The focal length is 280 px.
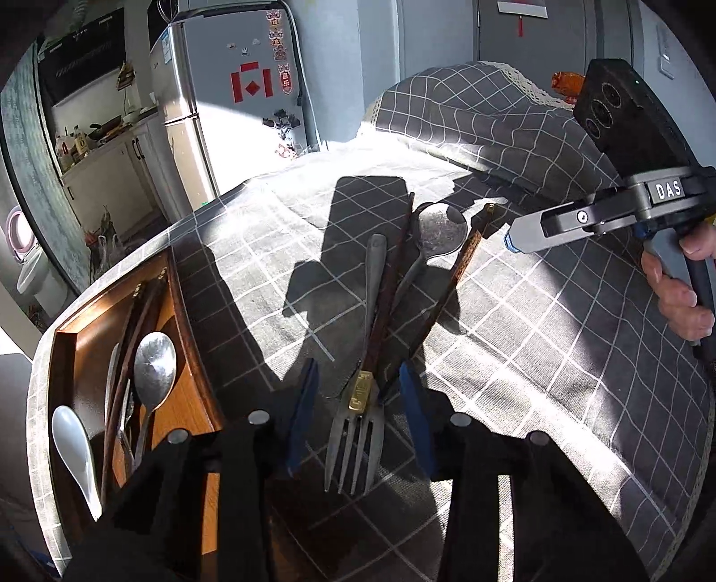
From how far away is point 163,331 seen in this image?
0.172 metres

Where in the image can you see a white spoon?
(74, 447)

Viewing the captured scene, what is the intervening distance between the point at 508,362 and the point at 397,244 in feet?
0.438

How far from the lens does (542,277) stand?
19.8 cm

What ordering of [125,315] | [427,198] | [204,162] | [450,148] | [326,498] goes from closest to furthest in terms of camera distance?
[326,498]
[125,315]
[427,198]
[450,148]
[204,162]

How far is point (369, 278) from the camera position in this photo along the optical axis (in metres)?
0.207

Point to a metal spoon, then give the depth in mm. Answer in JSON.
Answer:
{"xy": [154, 366], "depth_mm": 141}

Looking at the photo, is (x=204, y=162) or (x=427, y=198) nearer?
(x=427, y=198)

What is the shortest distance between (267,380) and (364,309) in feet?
0.262

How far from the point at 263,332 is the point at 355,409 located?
0.086m

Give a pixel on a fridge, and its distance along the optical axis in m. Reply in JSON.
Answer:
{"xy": [233, 102], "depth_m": 0.591}

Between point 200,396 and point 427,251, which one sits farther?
point 427,251

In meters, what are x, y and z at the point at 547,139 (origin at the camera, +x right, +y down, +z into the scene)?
(0.230, -0.187, 0.227)

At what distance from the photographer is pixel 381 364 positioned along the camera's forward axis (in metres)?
0.160

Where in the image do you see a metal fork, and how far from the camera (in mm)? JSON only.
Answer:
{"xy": [373, 419], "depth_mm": 137}

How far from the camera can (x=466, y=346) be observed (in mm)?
162

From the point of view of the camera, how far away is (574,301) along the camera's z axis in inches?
6.96

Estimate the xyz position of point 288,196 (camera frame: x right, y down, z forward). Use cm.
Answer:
(-7.9, -11.9, 30.7)

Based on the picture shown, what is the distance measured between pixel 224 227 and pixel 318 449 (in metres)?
0.243

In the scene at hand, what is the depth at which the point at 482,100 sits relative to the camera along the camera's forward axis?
0.324 metres

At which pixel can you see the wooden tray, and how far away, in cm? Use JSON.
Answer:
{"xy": [183, 399], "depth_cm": 13.6}

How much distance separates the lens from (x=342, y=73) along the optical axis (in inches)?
24.97
